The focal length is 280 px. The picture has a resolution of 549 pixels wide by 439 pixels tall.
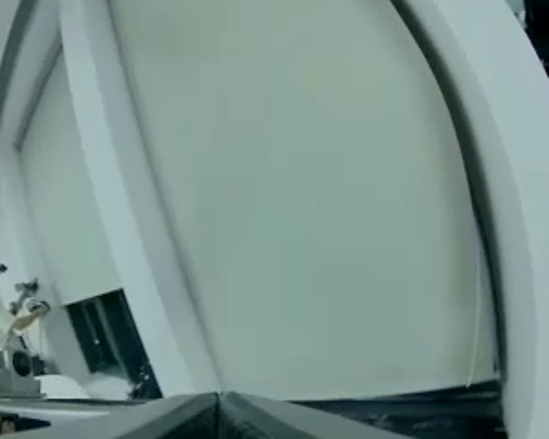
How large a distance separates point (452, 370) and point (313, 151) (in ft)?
1.703

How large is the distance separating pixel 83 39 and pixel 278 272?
3.287 ft

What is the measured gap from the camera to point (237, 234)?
26.70 inches

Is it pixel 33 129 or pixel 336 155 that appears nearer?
pixel 336 155

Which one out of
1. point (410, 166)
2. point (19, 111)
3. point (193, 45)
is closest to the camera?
point (410, 166)

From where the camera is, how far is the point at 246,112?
24.54 inches

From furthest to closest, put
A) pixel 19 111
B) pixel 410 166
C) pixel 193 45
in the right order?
pixel 19 111 > pixel 193 45 > pixel 410 166

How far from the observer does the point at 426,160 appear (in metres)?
0.461

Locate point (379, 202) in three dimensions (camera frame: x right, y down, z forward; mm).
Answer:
(193, -33, 512)

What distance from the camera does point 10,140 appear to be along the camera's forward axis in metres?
1.609

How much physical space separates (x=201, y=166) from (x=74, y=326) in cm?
185.0

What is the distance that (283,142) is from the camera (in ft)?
1.934

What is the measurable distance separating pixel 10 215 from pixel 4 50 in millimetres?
1205

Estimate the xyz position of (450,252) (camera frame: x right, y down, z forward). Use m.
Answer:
(0.312, 0.050, 0.460)

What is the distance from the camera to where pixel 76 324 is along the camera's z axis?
1.650 m

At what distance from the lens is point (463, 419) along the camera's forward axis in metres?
0.467

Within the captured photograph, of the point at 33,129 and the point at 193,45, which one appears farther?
the point at 33,129

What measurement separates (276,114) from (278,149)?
7.5cm

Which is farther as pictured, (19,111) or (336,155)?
(19,111)

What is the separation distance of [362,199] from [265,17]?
448mm

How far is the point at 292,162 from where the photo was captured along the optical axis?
1.919 ft

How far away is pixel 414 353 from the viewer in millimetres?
507

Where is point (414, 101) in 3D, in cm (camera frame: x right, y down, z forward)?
(24.2, -20.3, 45.7)
